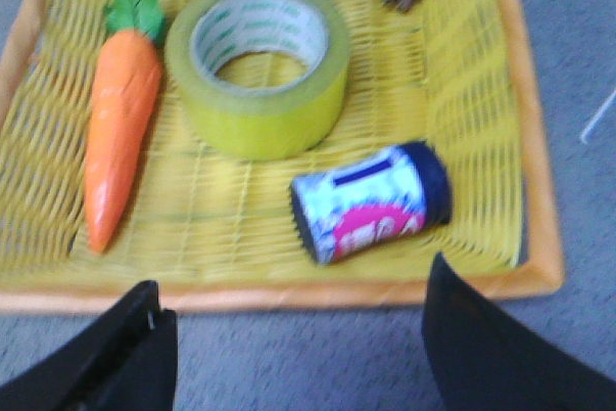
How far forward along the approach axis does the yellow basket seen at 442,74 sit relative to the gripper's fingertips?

23.7 centimeters

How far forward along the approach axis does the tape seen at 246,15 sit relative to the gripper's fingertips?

25.4 centimeters

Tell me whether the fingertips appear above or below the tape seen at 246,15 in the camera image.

Below

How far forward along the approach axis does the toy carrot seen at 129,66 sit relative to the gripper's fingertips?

22.3 centimeters

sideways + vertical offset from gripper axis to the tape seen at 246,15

Left by 3.1 centimeters; up by 5.2 centimeters

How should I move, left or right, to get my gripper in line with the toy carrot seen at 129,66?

Left

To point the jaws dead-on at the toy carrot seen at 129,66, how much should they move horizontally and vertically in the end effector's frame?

Left by 10.3 centimeters; up by 2.3 centimeters

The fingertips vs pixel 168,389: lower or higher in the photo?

Higher

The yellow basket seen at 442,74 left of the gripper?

No

